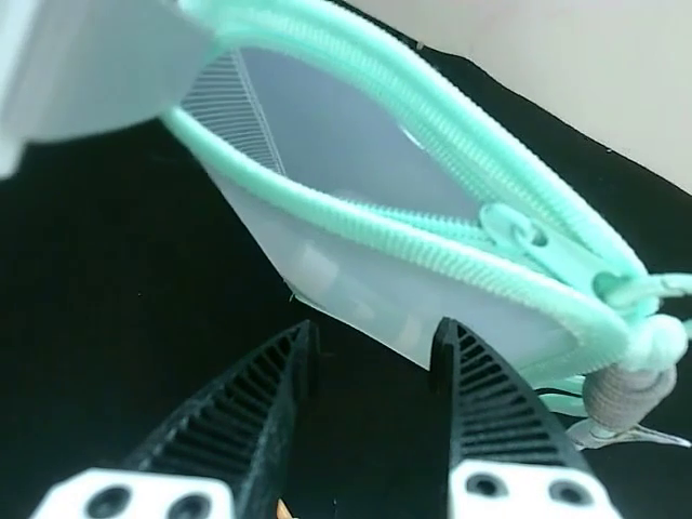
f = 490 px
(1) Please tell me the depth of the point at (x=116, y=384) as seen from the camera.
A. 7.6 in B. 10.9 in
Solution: B.
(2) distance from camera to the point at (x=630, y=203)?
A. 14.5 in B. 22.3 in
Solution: A.
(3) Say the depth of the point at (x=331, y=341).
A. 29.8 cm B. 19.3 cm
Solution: A.
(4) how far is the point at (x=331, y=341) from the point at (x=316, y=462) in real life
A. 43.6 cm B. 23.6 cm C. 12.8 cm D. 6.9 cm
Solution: D.
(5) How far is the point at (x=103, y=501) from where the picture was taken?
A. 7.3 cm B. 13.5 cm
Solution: A.
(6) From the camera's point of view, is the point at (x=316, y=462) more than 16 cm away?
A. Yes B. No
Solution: A.
